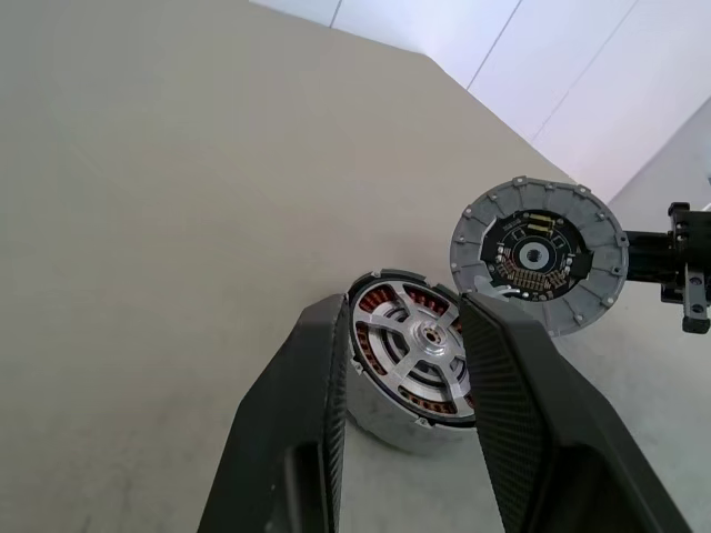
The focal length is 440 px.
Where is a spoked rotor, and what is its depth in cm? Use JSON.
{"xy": [417, 347], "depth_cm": 20.1}
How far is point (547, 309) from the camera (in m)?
0.21
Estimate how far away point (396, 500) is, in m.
0.18
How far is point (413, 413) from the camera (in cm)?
17.9
